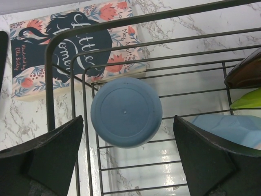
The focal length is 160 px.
- left or right the light blue handled mug seen at x=226, y=127: right
